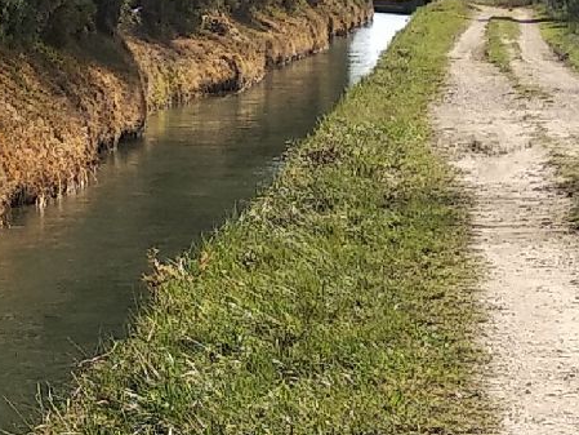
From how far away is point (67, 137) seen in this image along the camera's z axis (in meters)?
29.8

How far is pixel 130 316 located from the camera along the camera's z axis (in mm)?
17129

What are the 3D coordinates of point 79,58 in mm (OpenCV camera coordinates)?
(-4543, -3472, 35848)

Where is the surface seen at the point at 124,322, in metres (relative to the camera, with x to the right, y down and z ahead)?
(-1.69, 1.08, 17.02)

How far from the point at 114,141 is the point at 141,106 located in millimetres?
4037

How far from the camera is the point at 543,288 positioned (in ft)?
51.4

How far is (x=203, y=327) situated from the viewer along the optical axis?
1432cm

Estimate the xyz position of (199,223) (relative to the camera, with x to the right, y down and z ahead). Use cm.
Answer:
(-130, 9, 2399)

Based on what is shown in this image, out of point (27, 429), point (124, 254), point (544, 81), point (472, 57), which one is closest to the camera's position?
point (27, 429)

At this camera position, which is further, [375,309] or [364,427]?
[375,309]

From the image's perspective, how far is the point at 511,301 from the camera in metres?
15.0

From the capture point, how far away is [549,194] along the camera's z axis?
2268 centimetres

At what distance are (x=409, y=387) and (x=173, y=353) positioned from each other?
243cm

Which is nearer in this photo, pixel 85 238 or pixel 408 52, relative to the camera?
pixel 85 238

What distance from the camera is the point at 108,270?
789 inches

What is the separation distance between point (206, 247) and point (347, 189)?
4331 mm

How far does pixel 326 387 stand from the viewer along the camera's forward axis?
12.0m

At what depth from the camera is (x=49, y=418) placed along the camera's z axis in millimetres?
12028

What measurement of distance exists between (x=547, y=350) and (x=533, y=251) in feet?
15.8

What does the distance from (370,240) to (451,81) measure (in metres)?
28.2

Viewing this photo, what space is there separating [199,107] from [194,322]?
97.9 ft

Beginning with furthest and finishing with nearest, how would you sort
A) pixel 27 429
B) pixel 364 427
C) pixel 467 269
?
1. pixel 467 269
2. pixel 27 429
3. pixel 364 427
